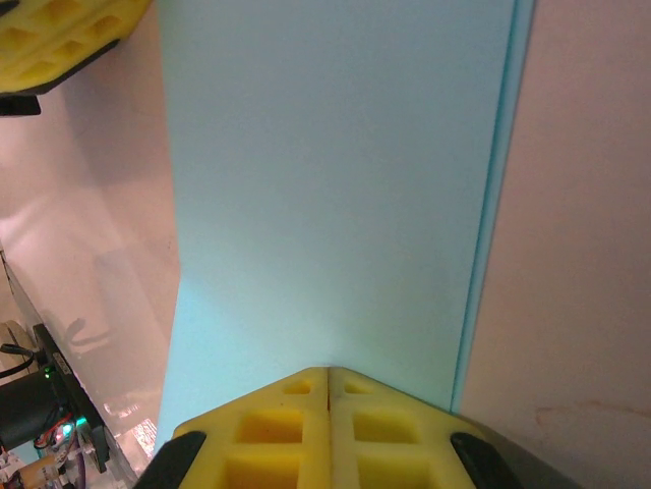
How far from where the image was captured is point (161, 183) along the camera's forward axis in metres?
0.133

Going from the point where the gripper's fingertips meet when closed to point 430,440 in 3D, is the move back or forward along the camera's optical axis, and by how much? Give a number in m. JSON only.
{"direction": "back", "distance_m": 0.032}

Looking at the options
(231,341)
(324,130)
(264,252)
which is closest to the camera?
(324,130)

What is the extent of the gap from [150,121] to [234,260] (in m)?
0.055

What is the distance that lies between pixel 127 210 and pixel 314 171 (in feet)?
0.372

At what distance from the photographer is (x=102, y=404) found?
327 millimetres

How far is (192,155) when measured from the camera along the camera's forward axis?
0.113m

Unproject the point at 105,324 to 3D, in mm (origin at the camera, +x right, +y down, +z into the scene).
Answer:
(-134, 49, 244)

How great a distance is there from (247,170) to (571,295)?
0.072 metres

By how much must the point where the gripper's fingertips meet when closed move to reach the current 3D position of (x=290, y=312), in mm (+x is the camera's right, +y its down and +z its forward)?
(-10, -17, 5)

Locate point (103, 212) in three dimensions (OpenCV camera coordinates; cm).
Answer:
(-10.4, -1.5, 18.8)

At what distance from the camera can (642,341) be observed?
48 millimetres

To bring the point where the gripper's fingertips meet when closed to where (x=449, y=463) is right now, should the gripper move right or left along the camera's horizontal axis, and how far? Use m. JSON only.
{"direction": "right", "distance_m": 0.017}

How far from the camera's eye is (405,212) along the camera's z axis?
0.067 metres

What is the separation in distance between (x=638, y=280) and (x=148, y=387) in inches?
8.48

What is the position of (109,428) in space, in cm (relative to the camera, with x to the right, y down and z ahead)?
(-18.2, 15.6, 33.6)

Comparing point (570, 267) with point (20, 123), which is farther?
point (20, 123)

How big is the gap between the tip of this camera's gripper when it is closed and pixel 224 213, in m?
0.053

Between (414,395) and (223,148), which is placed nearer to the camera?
(414,395)

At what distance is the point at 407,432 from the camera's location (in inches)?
2.81

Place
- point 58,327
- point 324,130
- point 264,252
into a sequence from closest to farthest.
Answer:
1. point 324,130
2. point 264,252
3. point 58,327

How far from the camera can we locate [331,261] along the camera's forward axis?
3.28 inches

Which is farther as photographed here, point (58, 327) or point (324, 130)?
point (58, 327)

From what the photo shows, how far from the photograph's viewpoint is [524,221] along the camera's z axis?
54 mm

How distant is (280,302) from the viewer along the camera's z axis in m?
0.101

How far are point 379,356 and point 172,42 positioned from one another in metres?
0.095

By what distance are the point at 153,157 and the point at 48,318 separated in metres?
0.401
